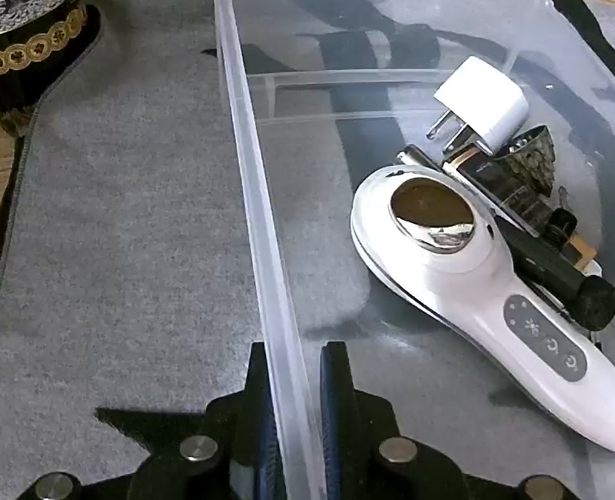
I'd like the distance from the camera to the spot at pixel [274, 8]. Round it.
Approximately 18 centimetres.
Judging by depth only, is the spot at pixel [158, 250] nearer to the viewer than the spot at pixel [221, 410]?
No.
depth check: the spot at pixel [94, 169] vs the spot at pixel [374, 185], which is farther
The spot at pixel [94, 169].
Tell me the distance from the camera to the spot at pixel [180, 208]. Round it.
Approximately 20 centimetres.
If I'm looking through this camera, how far away is the spot at pixel [101, 393]? Round it.
Approximately 15 centimetres.
